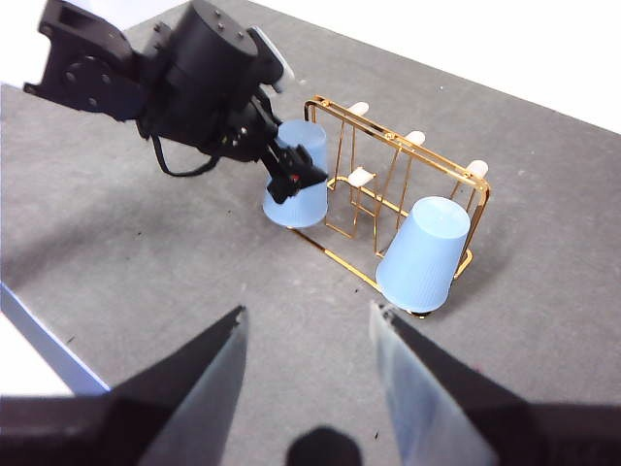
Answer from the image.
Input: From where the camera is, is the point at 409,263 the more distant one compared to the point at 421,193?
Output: No
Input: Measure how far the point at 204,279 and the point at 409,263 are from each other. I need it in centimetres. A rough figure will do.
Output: 26
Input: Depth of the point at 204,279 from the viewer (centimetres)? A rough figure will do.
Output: 54
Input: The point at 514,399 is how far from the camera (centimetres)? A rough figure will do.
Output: 8
